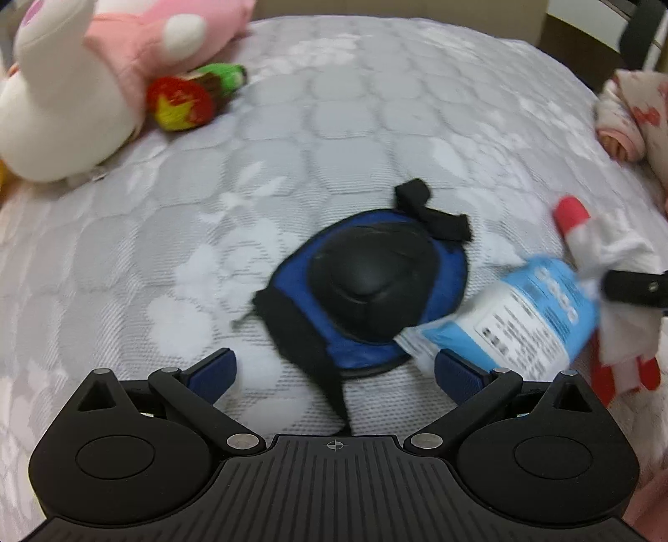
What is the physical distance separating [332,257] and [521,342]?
0.364 feet

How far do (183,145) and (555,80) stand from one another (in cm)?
62.4

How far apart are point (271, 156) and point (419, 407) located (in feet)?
0.72

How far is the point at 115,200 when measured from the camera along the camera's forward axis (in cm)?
22.3

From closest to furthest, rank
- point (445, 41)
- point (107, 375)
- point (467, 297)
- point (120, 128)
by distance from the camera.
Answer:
point (107, 375)
point (467, 297)
point (120, 128)
point (445, 41)

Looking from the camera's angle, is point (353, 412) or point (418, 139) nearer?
point (353, 412)

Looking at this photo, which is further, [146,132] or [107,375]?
[146,132]

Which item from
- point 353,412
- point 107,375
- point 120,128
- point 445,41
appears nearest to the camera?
point 107,375

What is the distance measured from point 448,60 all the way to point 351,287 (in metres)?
0.42

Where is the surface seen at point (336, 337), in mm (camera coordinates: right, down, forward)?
(1, 31, 161)

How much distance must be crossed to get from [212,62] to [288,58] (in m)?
0.11

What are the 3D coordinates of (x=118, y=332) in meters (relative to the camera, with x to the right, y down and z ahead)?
(-0.143, 0.036, 0.170)

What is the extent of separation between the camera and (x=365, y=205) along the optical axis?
22.3 centimetres

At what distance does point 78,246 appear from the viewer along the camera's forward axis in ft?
0.66

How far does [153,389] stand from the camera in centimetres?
7.7

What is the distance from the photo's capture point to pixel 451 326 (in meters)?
0.14

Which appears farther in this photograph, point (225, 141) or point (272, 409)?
point (225, 141)

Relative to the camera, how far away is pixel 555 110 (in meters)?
0.32

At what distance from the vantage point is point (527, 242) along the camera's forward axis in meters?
0.21

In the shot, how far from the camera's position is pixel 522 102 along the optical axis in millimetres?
320

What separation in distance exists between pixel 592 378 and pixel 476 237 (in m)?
0.14

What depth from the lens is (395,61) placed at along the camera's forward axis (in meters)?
0.35

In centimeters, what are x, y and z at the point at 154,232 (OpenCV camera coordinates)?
(-13.6, -3.4, 20.7)
